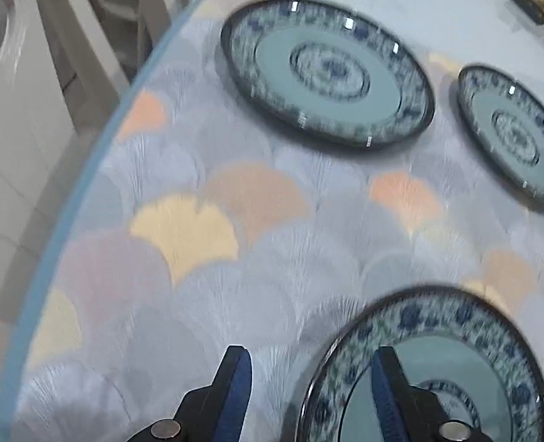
Q1. Would you say the spot at pixel <424, 30> sits under 880 mm away from the camera? Yes or no?
A1. Yes

Q2. What distance separates the spot at pixel <321, 82> from the camera, in mm?
A2. 274 mm

Q3. From this vantage point, how far off is the spot at pixel <397, 156>, in mm?
A3. 259 mm

Q4. Camera-to-spot at pixel <256, 23> range, in mm?
A4. 283 mm

Q5. What's the camera depth reading for the spot at pixel <189, 77>, in mm?
A5. 243 mm

